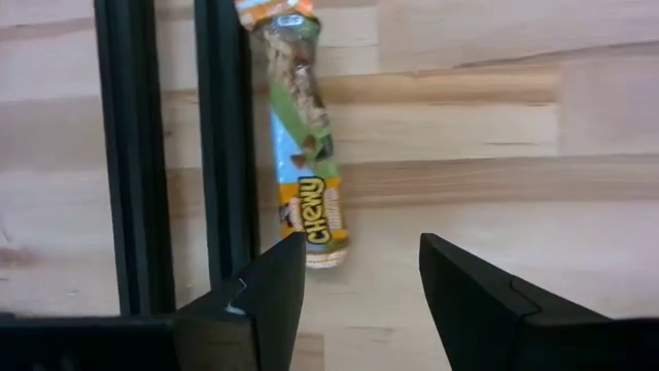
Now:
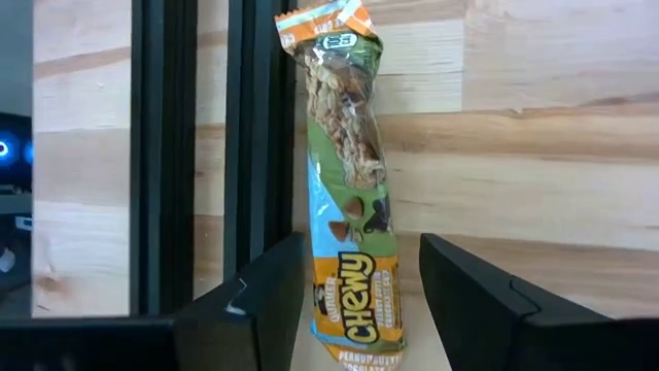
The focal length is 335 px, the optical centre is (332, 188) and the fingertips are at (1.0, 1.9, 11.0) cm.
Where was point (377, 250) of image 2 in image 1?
[326, 173]
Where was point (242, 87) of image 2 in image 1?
[211, 55]
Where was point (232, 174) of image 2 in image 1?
[207, 129]
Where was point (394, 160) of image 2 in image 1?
[331, 110]
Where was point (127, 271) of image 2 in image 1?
[110, 230]
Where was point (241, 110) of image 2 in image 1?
[211, 76]
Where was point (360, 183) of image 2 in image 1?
[312, 125]
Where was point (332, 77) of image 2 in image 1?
[286, 47]
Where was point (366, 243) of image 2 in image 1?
[317, 169]
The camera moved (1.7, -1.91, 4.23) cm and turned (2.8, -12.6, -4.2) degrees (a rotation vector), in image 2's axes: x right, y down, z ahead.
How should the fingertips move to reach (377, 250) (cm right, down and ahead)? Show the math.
In image 1: (326, 173)
Lens distortion: small
With the camera's turn undone = (326, 173) rotated by (-2.8, 12.6, 4.2) degrees = (401, 192)
Parallax in y = 192 - 250 = -58 px
Pixels from centre = 192 - 188 = 4 px
Depth = (focal length * move down - pixels from centre * move ahead) / parallax = (335 * (-1.91) - 4 * 4.23) / (-58) = (-639.85 - 16.92) / (-58) = -656.77 / (-58) = 11.3 cm
Right of the camera = (x - centre x) * depth / focal length = (377 - 332) * 11.3 / 335 = 1.5 cm
Down from the camera = (y - centre y) * depth / focal length = (250 - 188) * 11.3 / 335 = 2.1 cm
Offset = (right, down, depth) - fingertips = (1.5, 2.1, 11.3) - (1.0, 1.9, 11.0) = (0.5, 0.2, 0.3) cm
Would the fingertips close on that exact spot? yes
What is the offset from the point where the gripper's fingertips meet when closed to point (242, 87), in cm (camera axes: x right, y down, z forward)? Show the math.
In image 1: (211, 55)
Lens distortion: small
With the camera's turn undone = (211, 55) rotated by (-2.8, 12.6, 4.2) degrees = (299, 74)
Parallax in x = 299 - 242 = 57 px
Pixels from centre = 299 - 332 = -33 px
Depth = (focal length * move right - pixels from centre * move ahead) / parallax = (335 * 1.7 - (-33) * 4.23) / 57 = (569.5 - (-139.59)) / 57 = 709.09 / 57 = 12.4 cm
Right of the camera = (x - centre x) * depth / focal length = (242 - 332) * 12.4 / 335 = -3.3 cm
Down from the camera = (y - centre y) * depth / focal length = (87 - 188) * 12.4 / 335 = -3.7 cm
Offset = (right, down, depth) - fingertips = (-3.3, -3.7, 12.4) - (1.0, 1.9, 11.0) = (-4.3, -5.6, 1.4) cm
Would the fingertips close on that exact spot? no
